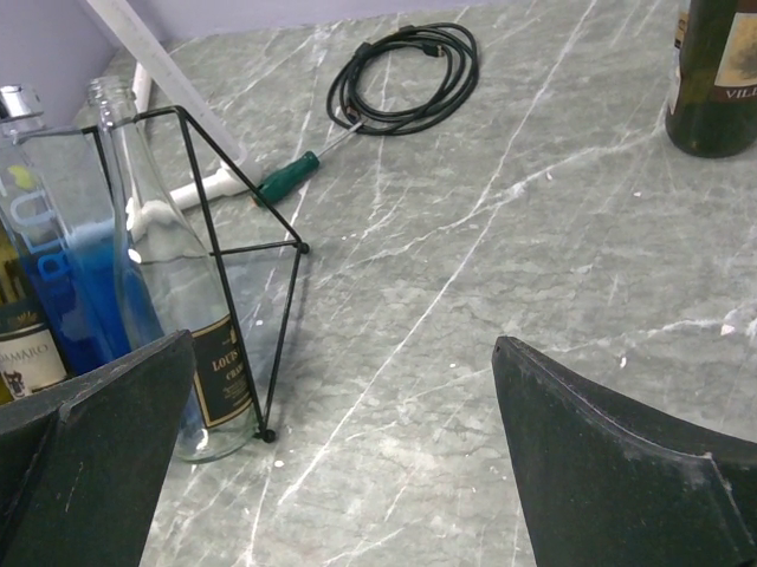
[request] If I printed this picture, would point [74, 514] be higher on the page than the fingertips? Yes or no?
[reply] no
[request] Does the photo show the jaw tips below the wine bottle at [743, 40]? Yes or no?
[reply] yes
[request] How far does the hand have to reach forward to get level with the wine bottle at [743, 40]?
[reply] 0.252 m
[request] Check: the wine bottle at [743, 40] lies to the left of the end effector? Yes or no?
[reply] no
